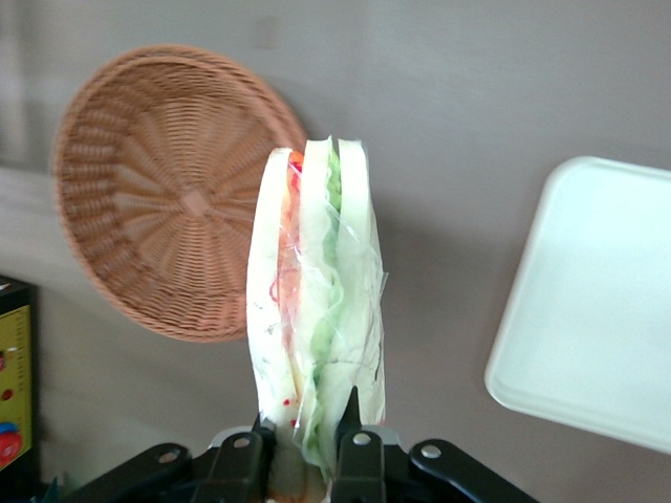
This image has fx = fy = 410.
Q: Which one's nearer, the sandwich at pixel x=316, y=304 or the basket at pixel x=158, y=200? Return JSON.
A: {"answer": "sandwich"}
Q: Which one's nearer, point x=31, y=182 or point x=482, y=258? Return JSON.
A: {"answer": "point x=482, y=258"}
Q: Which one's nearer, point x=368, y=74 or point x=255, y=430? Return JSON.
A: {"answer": "point x=255, y=430"}
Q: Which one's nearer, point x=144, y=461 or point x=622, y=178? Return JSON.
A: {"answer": "point x=144, y=461"}
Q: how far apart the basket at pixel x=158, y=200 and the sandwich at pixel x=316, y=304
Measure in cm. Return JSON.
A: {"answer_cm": 38.1}
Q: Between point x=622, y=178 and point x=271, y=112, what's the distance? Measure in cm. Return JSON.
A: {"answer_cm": 32.2}
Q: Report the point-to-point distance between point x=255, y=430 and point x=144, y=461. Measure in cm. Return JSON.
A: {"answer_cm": 3.2}
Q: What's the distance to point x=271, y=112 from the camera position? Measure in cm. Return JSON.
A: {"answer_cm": 36.1}
